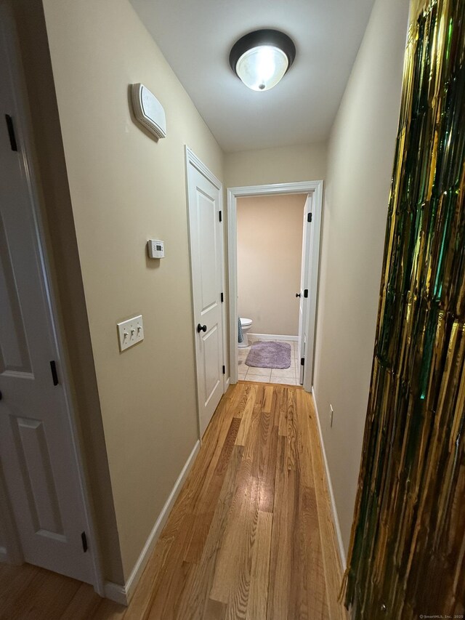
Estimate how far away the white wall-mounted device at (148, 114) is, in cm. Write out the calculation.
Edges: (129, 90), (166, 130)
Real size ~ 24.0 cm
Apparent size = sqrt((166 - 129)**2 + (130 - 90)**2) = 54 px
Focal length ~ 240 px
Depth = focal length * real size / apparent size = 240 * 24.0 / 54 = 106.7 cm
